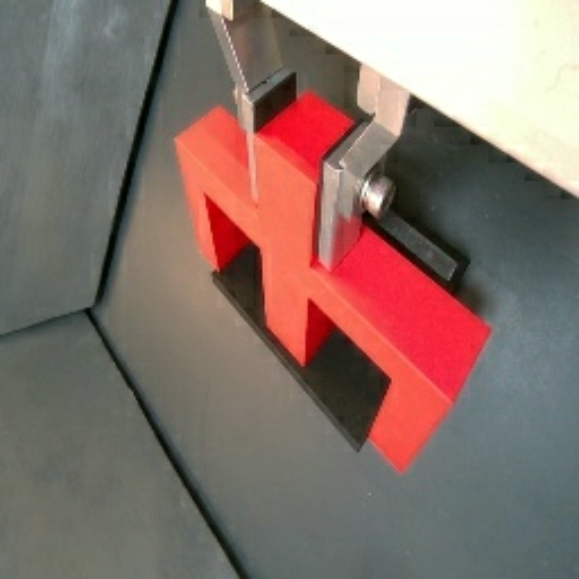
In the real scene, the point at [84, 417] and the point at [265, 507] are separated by 18.8 centimetres, point to point.
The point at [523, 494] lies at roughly 17.1 centimetres from the camera.
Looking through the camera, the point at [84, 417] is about 32.7 centimetres away.
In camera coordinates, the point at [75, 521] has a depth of 29.0 centimetres.
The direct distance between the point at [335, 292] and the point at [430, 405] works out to 4.6 centimetres.
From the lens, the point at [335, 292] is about 13.6 centimetres away.
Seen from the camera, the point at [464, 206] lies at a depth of 17.9 centimetres.
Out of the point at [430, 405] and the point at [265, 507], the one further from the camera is the point at [265, 507].
